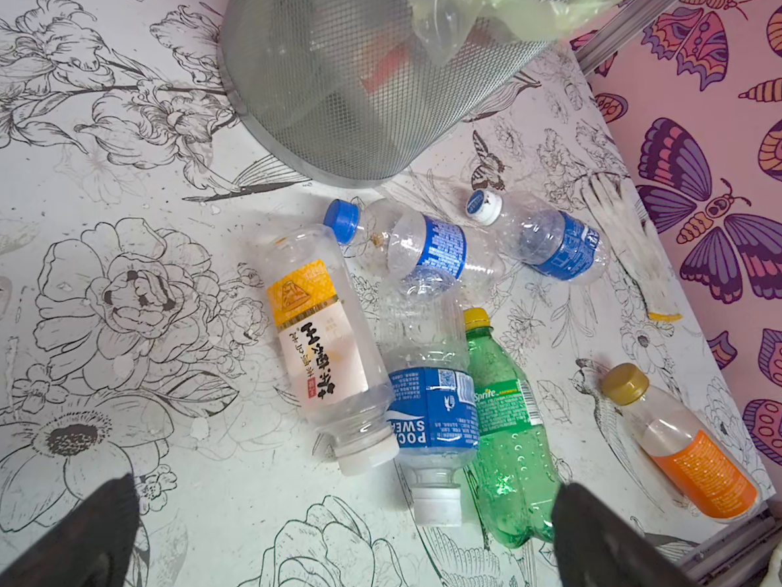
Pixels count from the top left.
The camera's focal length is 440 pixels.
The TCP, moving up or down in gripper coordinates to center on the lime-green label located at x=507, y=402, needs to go 14.6 centimeters down.
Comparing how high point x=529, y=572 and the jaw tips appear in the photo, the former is lower.
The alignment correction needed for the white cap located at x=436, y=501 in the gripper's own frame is 5.6 centimeters to the right and 16.6 centimeters down.
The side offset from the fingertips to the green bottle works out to 11.5 centimeters to the right.
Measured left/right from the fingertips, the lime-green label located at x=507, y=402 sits 11.6 centimeters to the right.
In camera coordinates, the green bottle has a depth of 31.1 centimeters.
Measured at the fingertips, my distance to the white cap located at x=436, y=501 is 21.2 centimeters.
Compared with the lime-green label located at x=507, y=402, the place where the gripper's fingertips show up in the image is lower.
